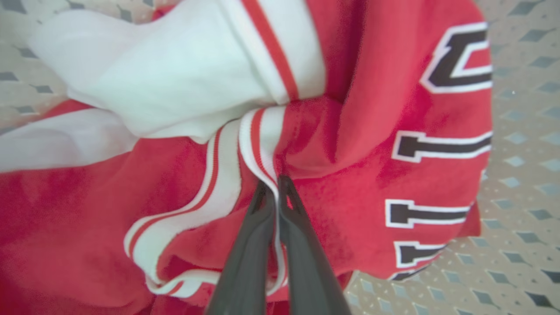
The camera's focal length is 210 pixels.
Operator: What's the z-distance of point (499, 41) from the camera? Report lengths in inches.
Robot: 3.2
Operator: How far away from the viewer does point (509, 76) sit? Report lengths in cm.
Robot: 8.7
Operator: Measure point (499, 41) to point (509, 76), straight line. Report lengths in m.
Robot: 0.016
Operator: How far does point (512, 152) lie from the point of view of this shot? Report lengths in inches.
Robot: 3.8
